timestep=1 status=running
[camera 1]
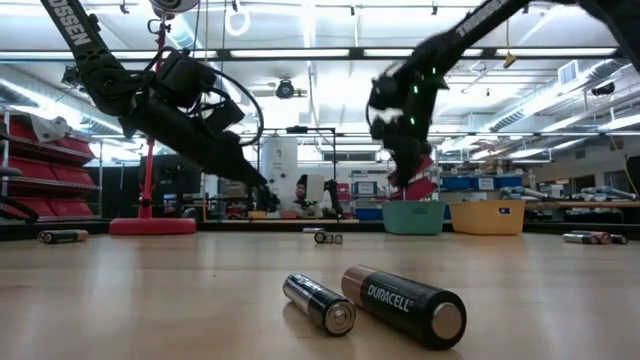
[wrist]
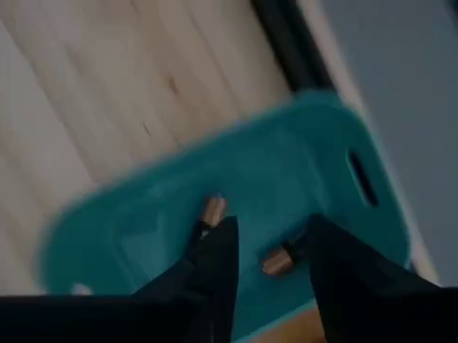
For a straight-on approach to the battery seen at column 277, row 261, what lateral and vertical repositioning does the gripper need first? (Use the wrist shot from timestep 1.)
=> Move 0.015m right and 0.066m down to align with the battery seen at column 277, row 261.
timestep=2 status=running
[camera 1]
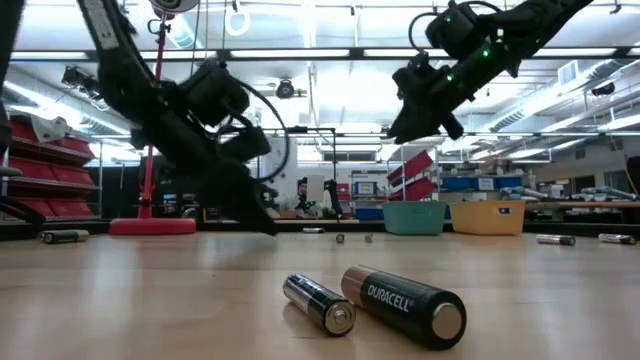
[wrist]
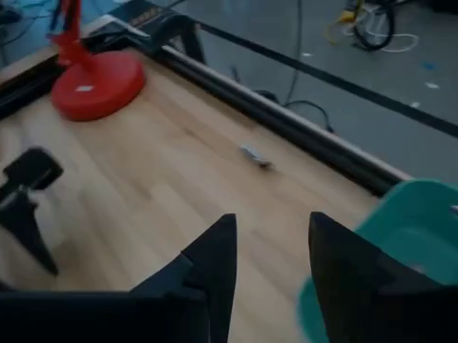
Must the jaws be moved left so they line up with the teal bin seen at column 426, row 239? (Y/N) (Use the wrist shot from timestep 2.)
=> N.
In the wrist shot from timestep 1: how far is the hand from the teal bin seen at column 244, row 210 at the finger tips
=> My estimate: 0.089m.
